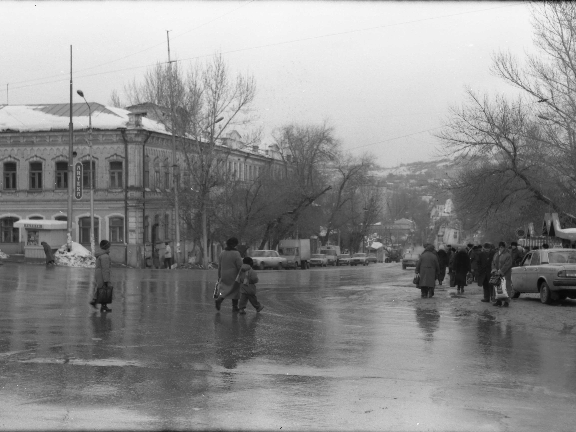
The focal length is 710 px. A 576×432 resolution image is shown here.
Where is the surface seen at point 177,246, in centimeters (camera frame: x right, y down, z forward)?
(-784, 220, 5074)

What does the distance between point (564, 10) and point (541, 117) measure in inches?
227

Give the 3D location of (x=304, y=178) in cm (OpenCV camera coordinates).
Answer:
(164, -373, 7021)

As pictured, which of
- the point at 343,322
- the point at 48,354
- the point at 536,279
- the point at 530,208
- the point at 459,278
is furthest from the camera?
the point at 530,208

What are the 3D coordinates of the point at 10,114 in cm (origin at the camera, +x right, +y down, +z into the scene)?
(-2230, -820, 5729)

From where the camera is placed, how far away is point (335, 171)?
77.2m

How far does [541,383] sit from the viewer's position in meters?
8.98

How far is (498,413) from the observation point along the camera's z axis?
23.9ft

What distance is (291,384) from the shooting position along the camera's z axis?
28.1 feet

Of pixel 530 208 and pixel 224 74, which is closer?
pixel 530 208

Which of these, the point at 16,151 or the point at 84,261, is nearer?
the point at 84,261

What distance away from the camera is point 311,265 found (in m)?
72.5

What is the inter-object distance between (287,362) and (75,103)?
53497 millimetres

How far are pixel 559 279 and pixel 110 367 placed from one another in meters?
13.9

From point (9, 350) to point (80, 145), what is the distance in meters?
45.6

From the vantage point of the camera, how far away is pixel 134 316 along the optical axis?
15687mm

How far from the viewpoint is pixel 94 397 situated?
761 centimetres

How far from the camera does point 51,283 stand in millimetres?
26590

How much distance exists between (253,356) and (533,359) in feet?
14.0

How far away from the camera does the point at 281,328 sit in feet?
46.0

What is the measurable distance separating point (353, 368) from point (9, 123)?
51886 millimetres

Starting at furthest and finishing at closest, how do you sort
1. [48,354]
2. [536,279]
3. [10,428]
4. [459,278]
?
1. [459,278]
2. [536,279]
3. [48,354]
4. [10,428]
